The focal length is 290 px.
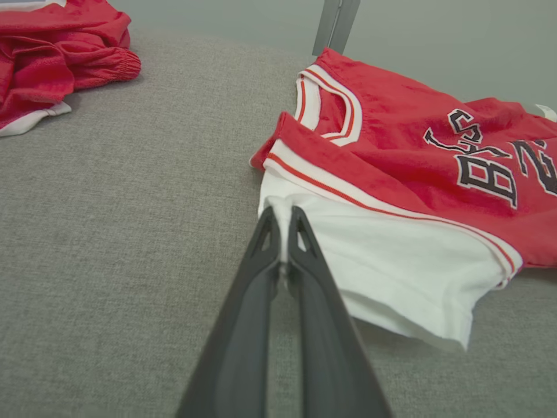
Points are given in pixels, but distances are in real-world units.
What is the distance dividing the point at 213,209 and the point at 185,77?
0.163 meters

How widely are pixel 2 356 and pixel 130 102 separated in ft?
0.625

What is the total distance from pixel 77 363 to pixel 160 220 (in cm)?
7.9

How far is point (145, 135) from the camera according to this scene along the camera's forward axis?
0.681 feet

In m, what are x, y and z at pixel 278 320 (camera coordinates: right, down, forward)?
(0.000, 0.058, 0.148)

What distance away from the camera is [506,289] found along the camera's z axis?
18.3 centimetres

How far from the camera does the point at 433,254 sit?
0.476 ft

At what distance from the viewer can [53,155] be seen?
0.603ft

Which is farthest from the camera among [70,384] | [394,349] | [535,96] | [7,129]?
[535,96]

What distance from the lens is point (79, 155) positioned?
187mm

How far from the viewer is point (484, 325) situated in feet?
0.548

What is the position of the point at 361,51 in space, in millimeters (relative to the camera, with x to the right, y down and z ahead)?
(196, -371, 650)

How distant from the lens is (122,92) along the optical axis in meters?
0.237

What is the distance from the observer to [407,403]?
141 mm

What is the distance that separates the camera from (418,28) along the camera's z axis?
1.988ft

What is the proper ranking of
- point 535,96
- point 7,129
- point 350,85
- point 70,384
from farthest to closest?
point 535,96 > point 350,85 > point 7,129 > point 70,384

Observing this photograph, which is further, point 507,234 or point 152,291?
point 507,234

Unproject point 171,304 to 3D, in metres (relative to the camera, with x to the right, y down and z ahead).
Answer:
(-0.055, 0.049, 0.144)

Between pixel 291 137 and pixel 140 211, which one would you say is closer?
pixel 140 211

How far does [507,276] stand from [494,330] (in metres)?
0.041

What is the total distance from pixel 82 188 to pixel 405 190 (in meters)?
0.217

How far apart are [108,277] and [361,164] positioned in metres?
0.172
